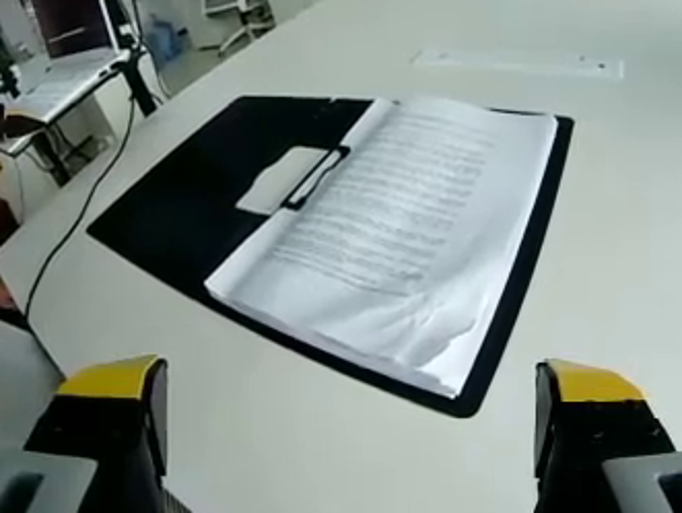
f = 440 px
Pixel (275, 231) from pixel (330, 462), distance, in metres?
0.206 metres
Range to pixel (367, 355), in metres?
0.262 metres
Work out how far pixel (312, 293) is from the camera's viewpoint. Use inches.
12.1 inches
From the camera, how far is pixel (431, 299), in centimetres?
27.5 centimetres
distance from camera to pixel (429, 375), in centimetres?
24.3 centimetres
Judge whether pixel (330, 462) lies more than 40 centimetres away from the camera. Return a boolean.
false
